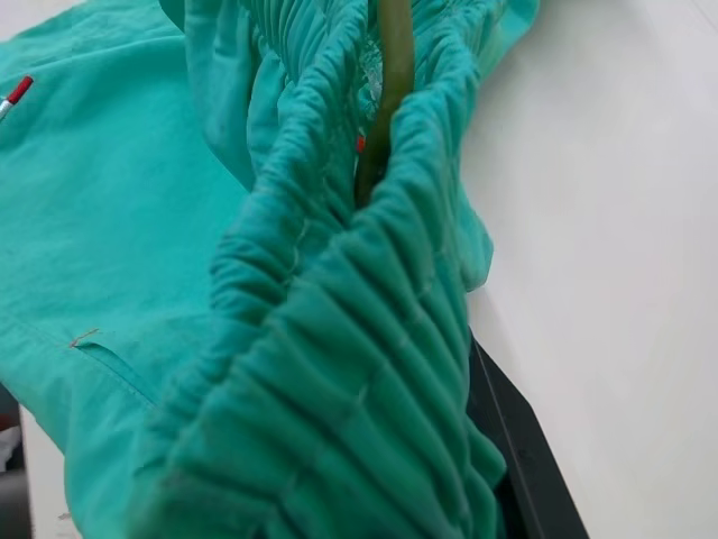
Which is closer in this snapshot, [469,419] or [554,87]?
[469,419]

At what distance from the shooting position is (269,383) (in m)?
0.054

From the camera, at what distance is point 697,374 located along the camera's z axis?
17.0cm

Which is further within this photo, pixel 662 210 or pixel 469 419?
pixel 662 210

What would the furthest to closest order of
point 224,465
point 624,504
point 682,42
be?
point 682,42, point 624,504, point 224,465

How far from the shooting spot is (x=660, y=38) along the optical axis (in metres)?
0.222

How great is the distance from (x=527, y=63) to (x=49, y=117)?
0.224 meters

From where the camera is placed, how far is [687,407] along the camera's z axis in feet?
0.542

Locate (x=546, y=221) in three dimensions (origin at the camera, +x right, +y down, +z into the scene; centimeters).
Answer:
(8.0, -2.0, 18.3)

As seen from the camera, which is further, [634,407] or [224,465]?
[634,407]

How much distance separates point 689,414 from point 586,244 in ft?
0.242

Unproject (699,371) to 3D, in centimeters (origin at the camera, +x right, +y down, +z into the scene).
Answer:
(13.4, 3.9, 17.0)

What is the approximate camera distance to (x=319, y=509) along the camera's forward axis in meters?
0.055

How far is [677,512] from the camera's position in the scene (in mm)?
153

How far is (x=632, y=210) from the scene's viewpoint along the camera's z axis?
189 mm

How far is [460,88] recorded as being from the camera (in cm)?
6.3

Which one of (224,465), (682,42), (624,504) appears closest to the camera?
(224,465)

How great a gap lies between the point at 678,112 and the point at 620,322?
11.4 centimetres

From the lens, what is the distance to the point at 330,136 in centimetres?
6.5

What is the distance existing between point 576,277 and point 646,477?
0.075 m

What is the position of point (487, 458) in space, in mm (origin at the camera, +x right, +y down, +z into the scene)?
(19, 26, 61)

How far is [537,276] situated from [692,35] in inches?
6.60

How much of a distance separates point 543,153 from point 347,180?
158 millimetres
